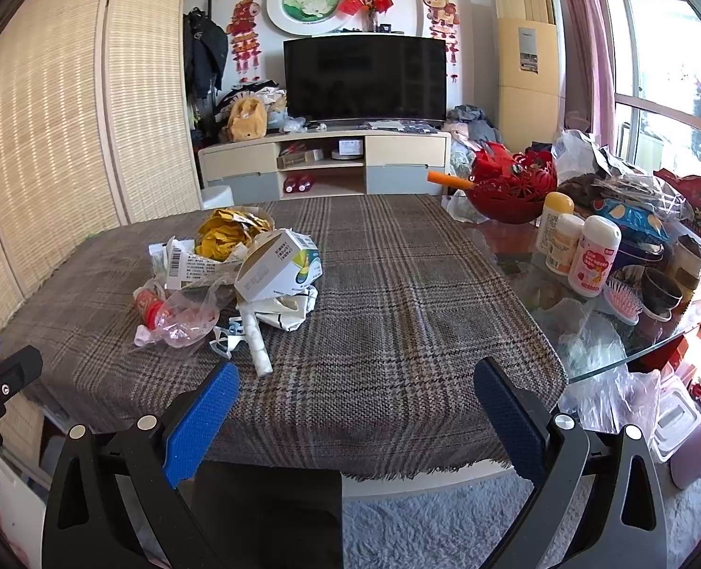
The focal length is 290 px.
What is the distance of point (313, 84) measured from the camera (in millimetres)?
1539

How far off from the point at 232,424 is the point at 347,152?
61.89 inches

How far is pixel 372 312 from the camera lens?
0.301 m

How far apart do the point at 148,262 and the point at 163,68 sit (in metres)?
0.952

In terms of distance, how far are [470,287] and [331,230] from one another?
252 mm

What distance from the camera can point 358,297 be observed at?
32.6cm

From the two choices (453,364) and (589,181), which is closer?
(453,364)

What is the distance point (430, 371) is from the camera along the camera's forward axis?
0.767 feet

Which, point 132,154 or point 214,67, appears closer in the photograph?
point 132,154

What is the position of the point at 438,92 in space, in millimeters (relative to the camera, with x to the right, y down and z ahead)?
(586, -1293, 1567)

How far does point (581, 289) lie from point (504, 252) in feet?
0.475

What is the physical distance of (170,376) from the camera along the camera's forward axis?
0.230 metres

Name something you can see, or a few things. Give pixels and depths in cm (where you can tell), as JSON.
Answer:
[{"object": "roll", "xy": [256, 344], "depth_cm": 24.1}, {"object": "carton", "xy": [278, 266], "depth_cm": 23.4}, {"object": "red bowl", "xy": [512, 191], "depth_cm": 42.6}, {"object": "pink brush", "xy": [625, 299]}]

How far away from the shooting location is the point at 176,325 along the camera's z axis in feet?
0.846

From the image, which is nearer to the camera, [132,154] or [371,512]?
[371,512]

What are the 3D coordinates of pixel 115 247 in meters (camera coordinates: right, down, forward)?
(-0.551, -0.085, 0.506)

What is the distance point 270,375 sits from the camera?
0.238 metres

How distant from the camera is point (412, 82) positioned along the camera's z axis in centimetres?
153.3
